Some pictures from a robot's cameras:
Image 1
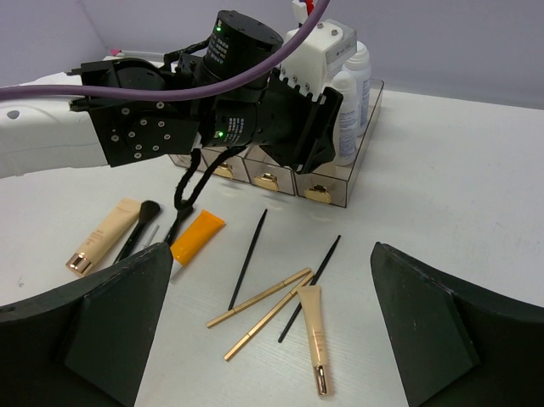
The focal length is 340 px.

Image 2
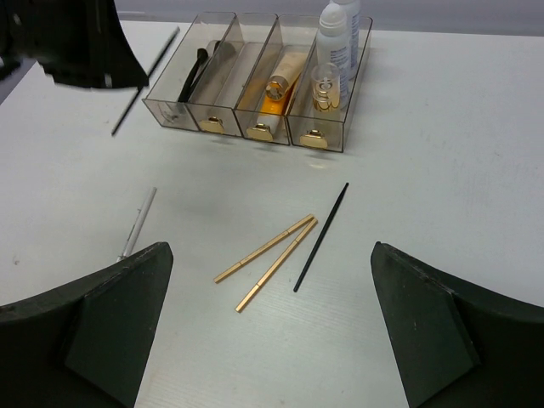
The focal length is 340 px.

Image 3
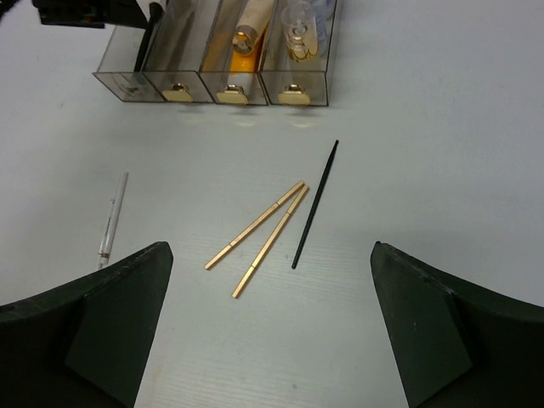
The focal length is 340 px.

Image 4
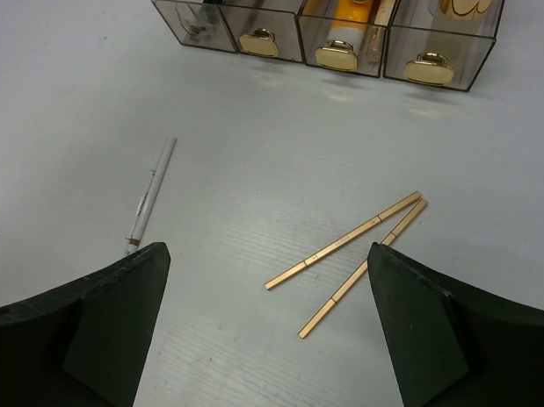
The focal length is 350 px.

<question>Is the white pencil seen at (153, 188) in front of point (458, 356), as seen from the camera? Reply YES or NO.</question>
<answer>NO</answer>
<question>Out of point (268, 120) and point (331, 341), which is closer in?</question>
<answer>point (331, 341)</answer>
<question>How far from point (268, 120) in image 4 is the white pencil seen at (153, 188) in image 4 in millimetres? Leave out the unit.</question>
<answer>135</answer>
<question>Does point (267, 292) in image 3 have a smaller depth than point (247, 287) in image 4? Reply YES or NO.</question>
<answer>NO</answer>
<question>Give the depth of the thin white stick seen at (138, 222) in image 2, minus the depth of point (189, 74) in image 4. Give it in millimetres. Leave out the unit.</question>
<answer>99</answer>
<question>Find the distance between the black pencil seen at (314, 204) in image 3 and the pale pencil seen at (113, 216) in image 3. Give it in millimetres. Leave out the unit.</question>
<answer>266</answer>
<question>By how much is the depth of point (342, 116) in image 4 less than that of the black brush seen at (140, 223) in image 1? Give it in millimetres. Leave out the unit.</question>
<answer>197</answer>
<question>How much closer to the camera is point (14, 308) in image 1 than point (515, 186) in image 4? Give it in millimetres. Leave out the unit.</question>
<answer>205</answer>
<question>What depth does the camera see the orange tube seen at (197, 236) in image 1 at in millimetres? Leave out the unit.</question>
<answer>492</answer>
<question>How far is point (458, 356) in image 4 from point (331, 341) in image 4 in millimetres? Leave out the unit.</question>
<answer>211</answer>
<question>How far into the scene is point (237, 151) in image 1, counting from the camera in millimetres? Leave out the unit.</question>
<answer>384</answer>
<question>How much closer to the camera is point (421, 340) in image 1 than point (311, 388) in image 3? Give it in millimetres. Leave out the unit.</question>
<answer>231</answer>
